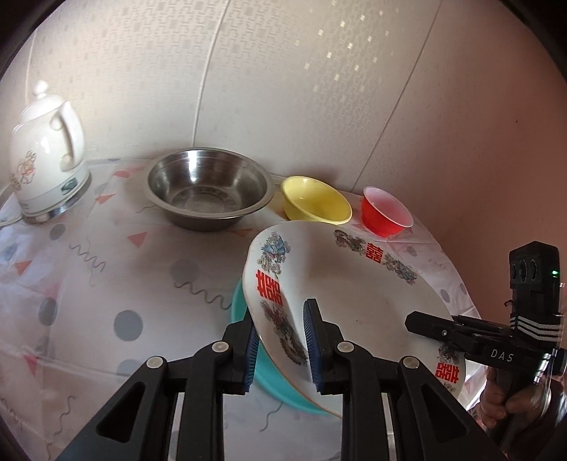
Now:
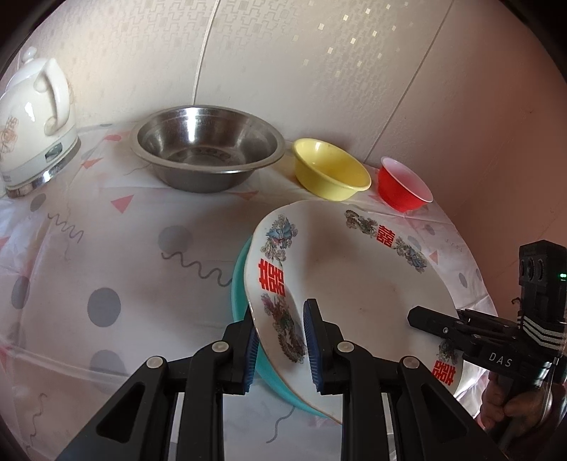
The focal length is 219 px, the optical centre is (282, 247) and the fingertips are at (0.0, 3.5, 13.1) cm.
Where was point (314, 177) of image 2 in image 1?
[299, 214]
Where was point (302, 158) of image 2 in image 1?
[289, 199]
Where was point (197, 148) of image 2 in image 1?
[198, 187]
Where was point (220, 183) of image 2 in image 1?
[220, 225]
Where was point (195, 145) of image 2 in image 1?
[196, 184]
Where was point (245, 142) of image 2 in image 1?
[240, 182]
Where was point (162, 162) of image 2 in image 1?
[169, 208]
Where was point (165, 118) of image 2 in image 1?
[170, 161]
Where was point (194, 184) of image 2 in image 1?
[198, 225]
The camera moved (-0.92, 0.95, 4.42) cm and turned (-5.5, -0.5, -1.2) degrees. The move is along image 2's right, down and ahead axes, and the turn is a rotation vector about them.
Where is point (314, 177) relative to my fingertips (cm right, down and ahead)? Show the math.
Same point in image 1: (299, 214)
Lens distortion: too large to triangulate
Depth by eye ~ 24.5 cm
Right of the camera ~ 3.8 cm
Down from the camera ~ -8.3 cm
Offset = (right, down, depth) - fingertips = (3.8, -8.3, 24.5) - (0.0, 3.5, 13.1) = (3.8, -11.8, 11.4) cm
Is that point where the fingertips would close? no
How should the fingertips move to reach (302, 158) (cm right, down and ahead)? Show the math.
Same point in image 1: (289, 199)
Lens distortion: too large to triangulate
Depth by eye ~ 24.1 cm
Right of the camera ~ 2.4 cm
Down from the camera ~ -10.4 cm
Offset = (right, down, depth) - fingertips = (2.4, -10.4, 24.1) - (0.0, 3.5, 13.1) = (2.4, -13.9, 11.0) cm
Is that point where the fingertips would close? no
